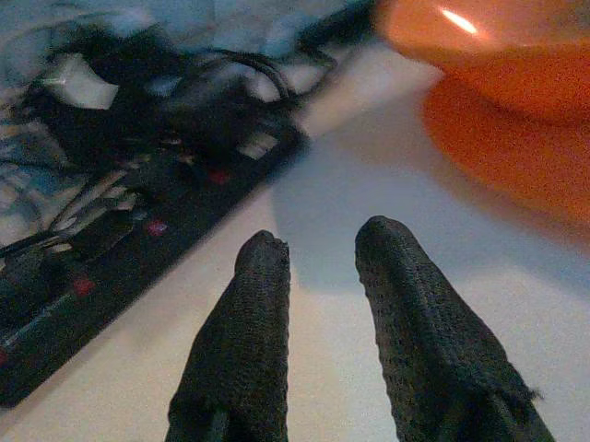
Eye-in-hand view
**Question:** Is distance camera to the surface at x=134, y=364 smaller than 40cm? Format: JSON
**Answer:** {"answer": true}

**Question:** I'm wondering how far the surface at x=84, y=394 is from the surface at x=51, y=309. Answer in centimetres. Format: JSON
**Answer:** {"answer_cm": 5.2}

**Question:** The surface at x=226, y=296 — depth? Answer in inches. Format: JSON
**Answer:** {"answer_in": 2.8}

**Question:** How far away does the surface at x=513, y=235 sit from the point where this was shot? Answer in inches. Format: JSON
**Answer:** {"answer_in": 6.0}

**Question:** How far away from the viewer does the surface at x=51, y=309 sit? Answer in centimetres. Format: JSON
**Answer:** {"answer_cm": 20.2}

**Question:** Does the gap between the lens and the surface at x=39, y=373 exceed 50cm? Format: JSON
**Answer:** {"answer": false}

